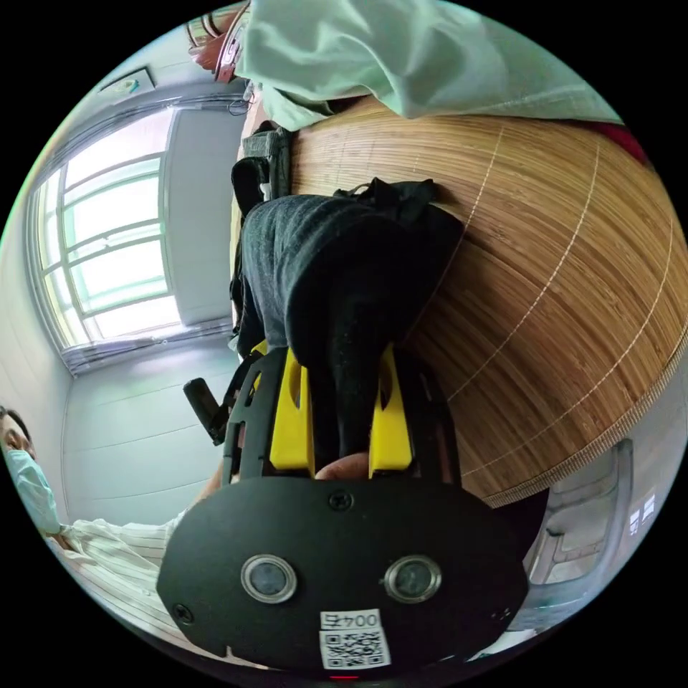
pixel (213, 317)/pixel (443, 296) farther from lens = pixel (213, 317)
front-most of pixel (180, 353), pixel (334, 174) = pixel (334, 174)
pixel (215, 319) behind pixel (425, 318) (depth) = 2.1 m
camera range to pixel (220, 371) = 2.3 m
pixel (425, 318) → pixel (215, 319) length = 2.8 m
